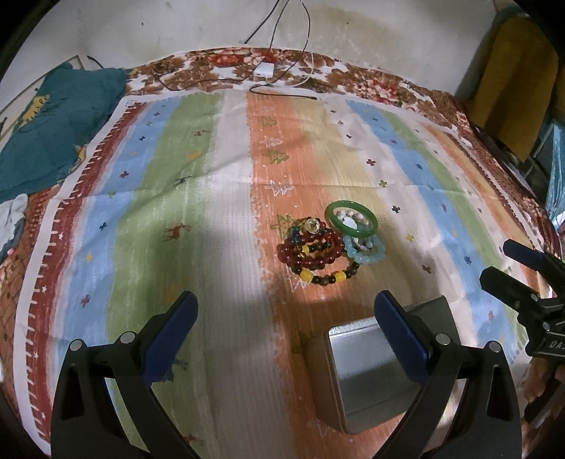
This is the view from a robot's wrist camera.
Range to the spot at (x=166, y=266)? Round it.
Close to 22 centimetres.

Range to the spot at (x=383, y=170)? Round it.
Close to 38 centimetres.

Range to the spot at (x=113, y=164)? Round it.
Close to 30 centimetres.

Range to the spot at (x=187, y=223)? Round it.
Close to 25 centimetres.

Range to the spot at (x=224, y=395)? Round it.
Close to 15 centimetres.

Range to the spot at (x=330, y=338)? Round it.
Close to 14 centimetres.

What distance separates the spot at (x=195, y=285) from the camera? Round it.
Roughly 21 centimetres.

